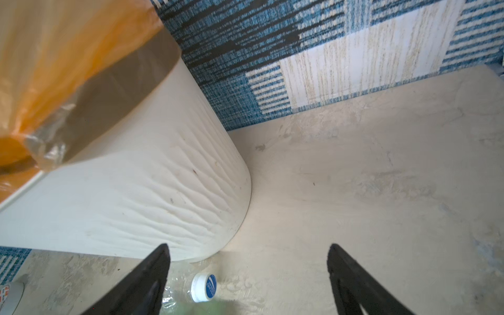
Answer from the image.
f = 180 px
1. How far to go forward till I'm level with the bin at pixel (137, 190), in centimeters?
5.8
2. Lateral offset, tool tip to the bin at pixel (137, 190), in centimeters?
left by 9.1
